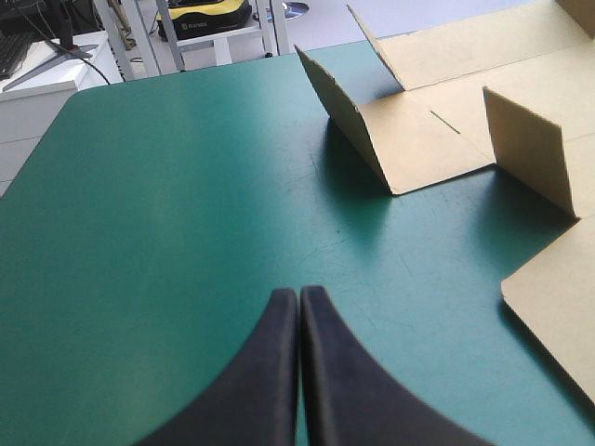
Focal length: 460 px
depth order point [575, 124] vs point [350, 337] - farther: point [575, 124]
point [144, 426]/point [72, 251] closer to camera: point [144, 426]
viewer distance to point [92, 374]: 31.7 centimeters
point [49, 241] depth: 43.8 centimeters
